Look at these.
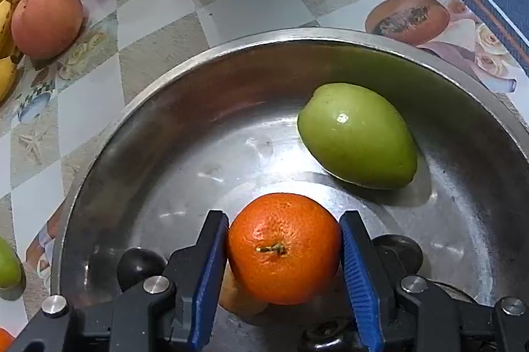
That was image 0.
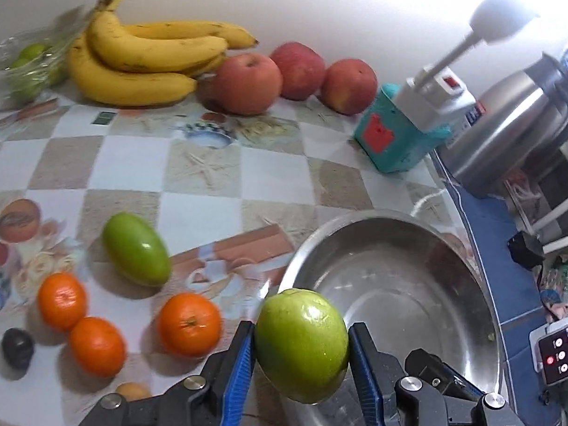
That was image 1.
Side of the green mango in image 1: left.
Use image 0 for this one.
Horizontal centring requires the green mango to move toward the left.
